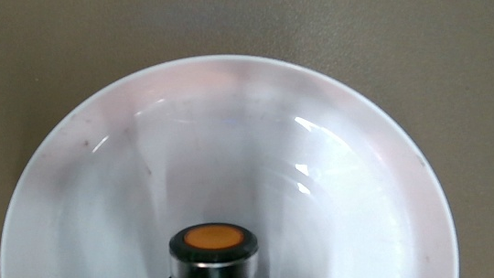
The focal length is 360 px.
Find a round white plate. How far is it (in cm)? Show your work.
Pixel: (263, 145)
Edge pixels: (15, 189), (453, 228)
Size in pixels = √((453 - 15)² + (228 - 189)²) = 440 px
Physical size ≈ 17.8 cm
Depth = focal length × physical size / size in pixels = 360 × 17.8 / 440 = 14.6 cm
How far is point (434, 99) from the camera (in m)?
0.15
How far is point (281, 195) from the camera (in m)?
0.15
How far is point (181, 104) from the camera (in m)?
0.14
